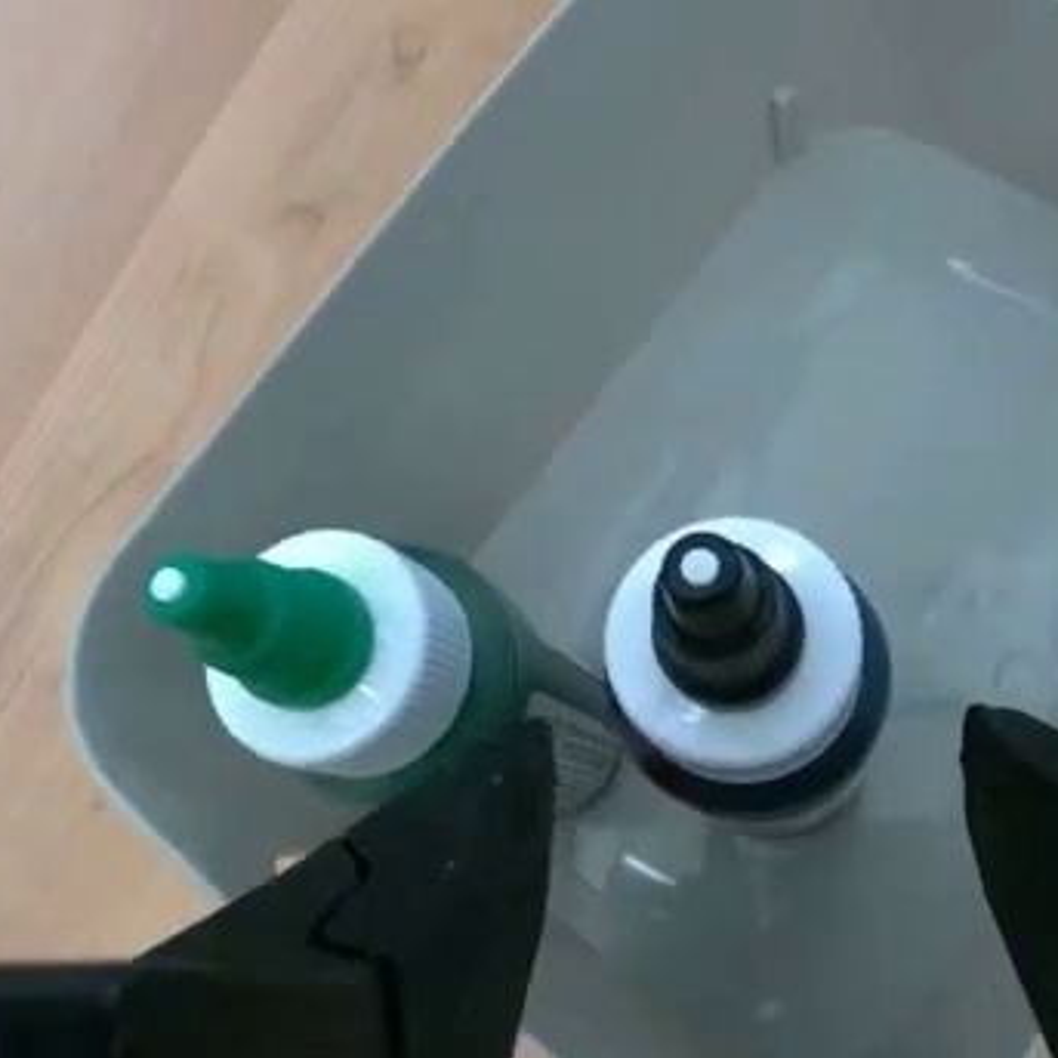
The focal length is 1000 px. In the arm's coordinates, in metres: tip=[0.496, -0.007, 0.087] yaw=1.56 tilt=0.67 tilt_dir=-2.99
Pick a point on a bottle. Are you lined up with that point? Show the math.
Bottle: at (374, 658)
Going straight down, the gripper lands at: (752, 739)
Offset right in the image ≈ -0.038 m
Offset up in the image ≈ 0.007 m
Image right, in the arm's axes = (cos(yaw), sin(yaw)) = (cos(1.56), sin(1.56)) = (0.011, 1.000)
Image up, in the arm's axes = (-sin(yaw), cos(yaw)) = (-1.000, 0.011)
Move = offset right · image right + offset up · image up = -0.038 · (0.011, 1.000) + 0.007 · (-1.000, 0.011) = (-0.007, -0.038) m
Target = tip + move = (0.496, -0.007) + (-0.007, -0.038) = (0.489, -0.045) m
Distance to move = √((-0.007)² + (-0.038)²) = 0.039 m
Lined up (within 0.02 m)? 0.039 ≥ 0.02, so no
